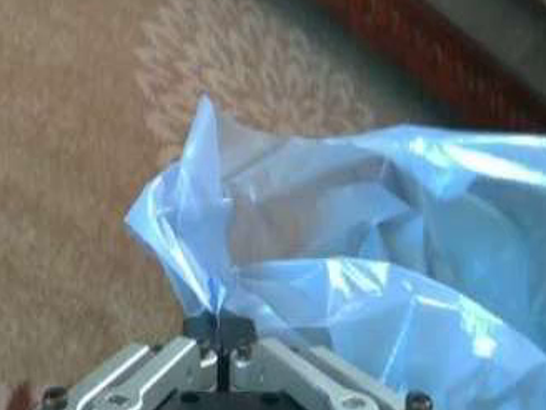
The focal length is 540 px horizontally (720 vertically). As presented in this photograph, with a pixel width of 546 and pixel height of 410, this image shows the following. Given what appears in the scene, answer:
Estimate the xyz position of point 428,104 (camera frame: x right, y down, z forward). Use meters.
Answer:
(0.284, -0.143, 1.054)

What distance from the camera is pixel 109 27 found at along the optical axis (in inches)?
25.84

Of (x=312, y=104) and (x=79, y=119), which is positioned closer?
(x=79, y=119)

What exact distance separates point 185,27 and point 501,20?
1.487 ft

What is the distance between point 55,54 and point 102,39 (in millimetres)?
72

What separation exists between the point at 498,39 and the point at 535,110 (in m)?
0.11

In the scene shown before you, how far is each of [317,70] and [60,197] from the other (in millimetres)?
512

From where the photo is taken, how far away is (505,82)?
866 mm

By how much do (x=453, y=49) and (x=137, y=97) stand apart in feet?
1.59

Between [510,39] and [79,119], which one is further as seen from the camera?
[510,39]

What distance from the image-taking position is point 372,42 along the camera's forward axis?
842mm

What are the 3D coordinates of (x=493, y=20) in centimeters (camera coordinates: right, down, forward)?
(31.3, -20.1, 82.1)

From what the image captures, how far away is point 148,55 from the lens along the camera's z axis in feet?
2.21

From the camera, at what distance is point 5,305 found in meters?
0.41

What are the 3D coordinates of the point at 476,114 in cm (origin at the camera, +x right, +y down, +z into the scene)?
(30.9, -10.8, 88.5)

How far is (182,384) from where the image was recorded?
0.15 meters

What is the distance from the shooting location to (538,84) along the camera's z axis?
87.1 cm

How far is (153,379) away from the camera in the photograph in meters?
0.14

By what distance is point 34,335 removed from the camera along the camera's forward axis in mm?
417

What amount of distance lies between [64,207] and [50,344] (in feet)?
0.36
